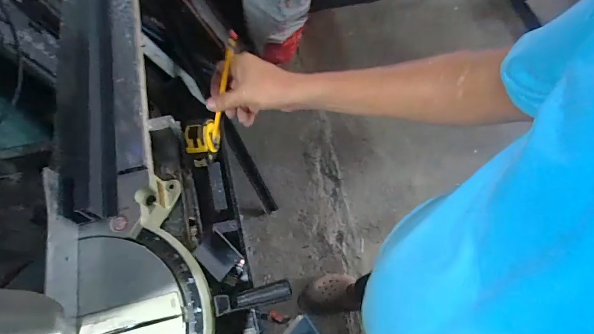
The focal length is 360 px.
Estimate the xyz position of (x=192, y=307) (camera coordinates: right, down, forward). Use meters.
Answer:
(-0.142, 0.190, 0.489)

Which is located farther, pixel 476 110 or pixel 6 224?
pixel 6 224

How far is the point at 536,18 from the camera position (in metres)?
1.98

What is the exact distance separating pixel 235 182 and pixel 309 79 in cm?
104.3

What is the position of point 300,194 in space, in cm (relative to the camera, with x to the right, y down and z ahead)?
(1.3, 11.5, 150.4)

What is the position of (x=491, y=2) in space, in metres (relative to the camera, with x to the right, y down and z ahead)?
(1.075, -0.912, 1.963)

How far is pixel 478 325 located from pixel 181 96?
1.30m

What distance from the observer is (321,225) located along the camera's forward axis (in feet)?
4.74

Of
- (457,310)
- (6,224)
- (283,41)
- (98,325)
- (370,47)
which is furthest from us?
(370,47)

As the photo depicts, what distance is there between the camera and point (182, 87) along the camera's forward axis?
135.5 centimetres

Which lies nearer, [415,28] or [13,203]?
[13,203]

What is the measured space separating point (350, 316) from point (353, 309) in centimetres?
3.3

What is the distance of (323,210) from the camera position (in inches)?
58.01

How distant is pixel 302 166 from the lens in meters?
1.56

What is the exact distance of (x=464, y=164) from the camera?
141.0 centimetres

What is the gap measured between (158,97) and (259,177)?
1.646ft

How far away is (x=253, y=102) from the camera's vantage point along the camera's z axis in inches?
18.23

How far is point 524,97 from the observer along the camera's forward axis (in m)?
0.31

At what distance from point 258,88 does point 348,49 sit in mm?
1526

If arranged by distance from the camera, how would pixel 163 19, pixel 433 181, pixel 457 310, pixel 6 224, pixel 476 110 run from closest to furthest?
1. pixel 457 310
2. pixel 476 110
3. pixel 6 224
4. pixel 163 19
5. pixel 433 181

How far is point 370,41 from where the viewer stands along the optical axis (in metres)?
1.90

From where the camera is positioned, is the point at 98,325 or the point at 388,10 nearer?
the point at 98,325

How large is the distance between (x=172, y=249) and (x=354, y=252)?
3.247ft
